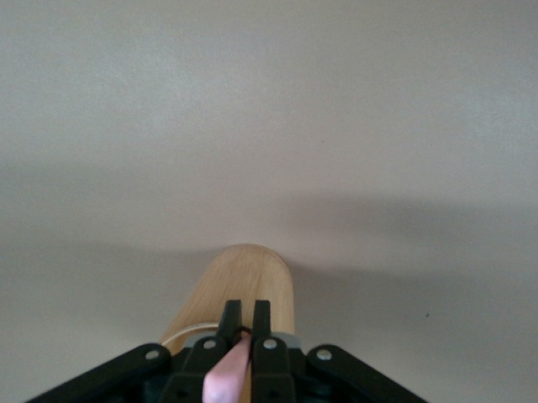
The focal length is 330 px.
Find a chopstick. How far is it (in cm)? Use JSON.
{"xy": [228, 379], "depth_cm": 10.0}
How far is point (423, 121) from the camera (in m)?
0.261
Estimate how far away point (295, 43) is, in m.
0.254
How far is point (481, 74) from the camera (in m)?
0.251
